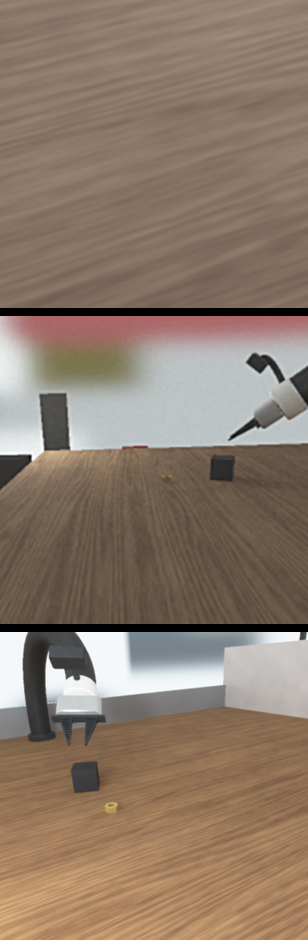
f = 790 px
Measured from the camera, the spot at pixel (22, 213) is 0.284 m away.
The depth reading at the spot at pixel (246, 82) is 0.354 m.
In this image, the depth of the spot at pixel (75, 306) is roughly 0.262 m.
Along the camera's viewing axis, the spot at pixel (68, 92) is 0.331 m out.
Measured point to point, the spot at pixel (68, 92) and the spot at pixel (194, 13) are 0.084 m apart.
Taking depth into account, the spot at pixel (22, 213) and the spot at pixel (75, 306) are 0.043 m apart.
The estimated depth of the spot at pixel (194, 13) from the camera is 0.381 m.
